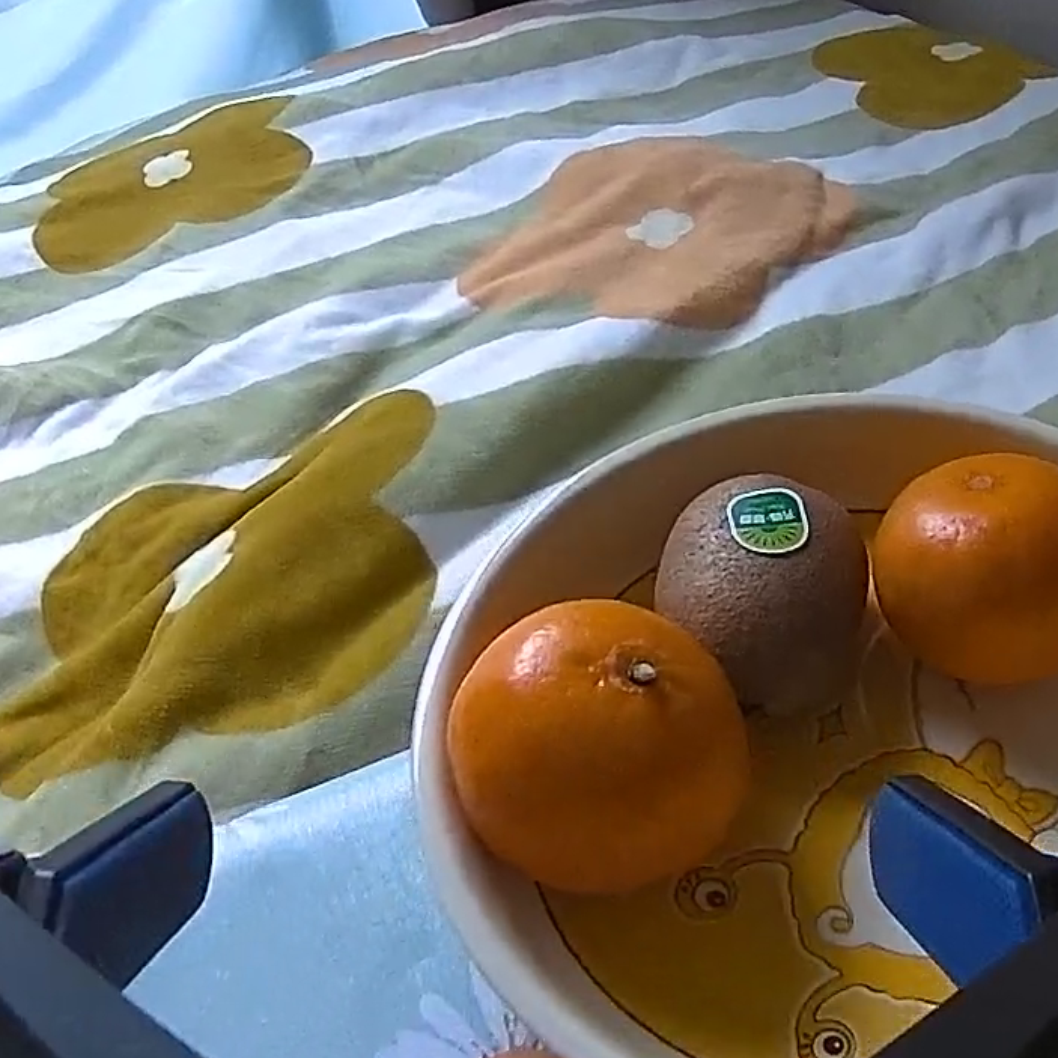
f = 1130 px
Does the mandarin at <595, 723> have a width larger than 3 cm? yes
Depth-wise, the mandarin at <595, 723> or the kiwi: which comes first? the mandarin
